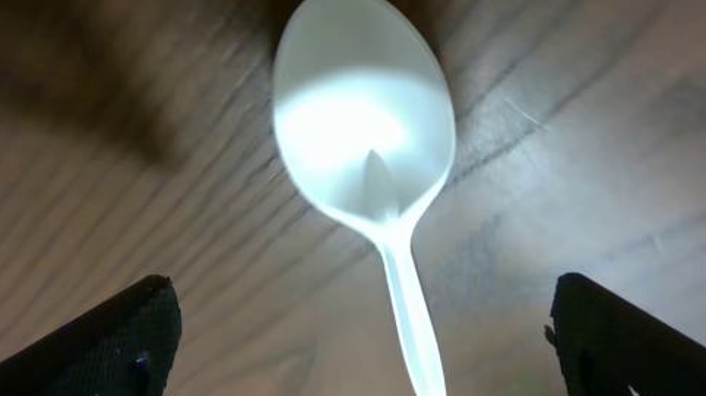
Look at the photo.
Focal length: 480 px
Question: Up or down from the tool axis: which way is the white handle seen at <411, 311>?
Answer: down

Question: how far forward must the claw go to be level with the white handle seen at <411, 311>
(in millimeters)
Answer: about 36mm

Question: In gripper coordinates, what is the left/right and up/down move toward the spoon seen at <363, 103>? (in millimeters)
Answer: 1mm right, then 37mm up

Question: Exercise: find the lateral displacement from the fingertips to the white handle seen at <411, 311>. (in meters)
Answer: 0.016m right

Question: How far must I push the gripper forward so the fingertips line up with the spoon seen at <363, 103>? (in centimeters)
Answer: about 2.1cm

